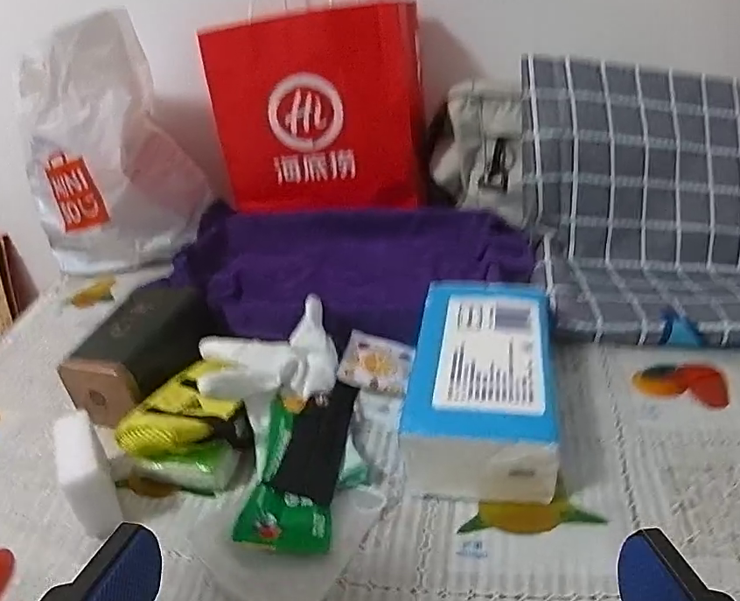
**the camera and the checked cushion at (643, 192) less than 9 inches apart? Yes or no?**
No.

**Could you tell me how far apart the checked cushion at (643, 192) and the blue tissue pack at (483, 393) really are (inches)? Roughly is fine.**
13 inches.

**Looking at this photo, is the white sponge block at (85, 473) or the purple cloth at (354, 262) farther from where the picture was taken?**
The purple cloth.

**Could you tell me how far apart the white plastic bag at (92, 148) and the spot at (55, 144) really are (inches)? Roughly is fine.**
2 inches.

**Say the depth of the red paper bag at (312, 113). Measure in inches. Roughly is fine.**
23 inches.

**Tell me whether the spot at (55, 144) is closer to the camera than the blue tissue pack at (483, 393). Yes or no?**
No.

